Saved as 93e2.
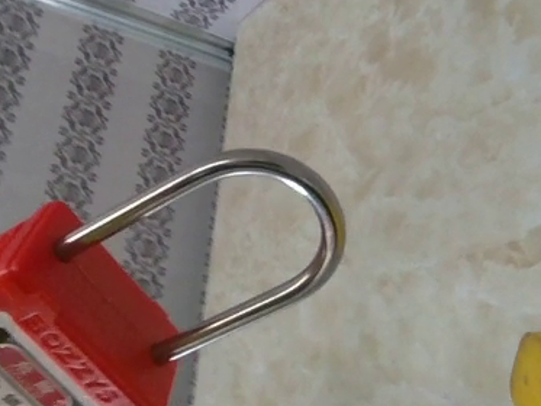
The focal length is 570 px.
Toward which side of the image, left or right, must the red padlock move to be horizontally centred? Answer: Right.
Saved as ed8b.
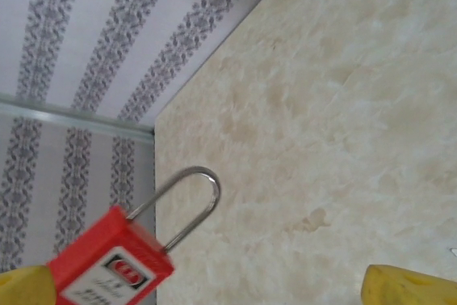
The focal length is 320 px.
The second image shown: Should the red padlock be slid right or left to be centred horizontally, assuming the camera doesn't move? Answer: Right.
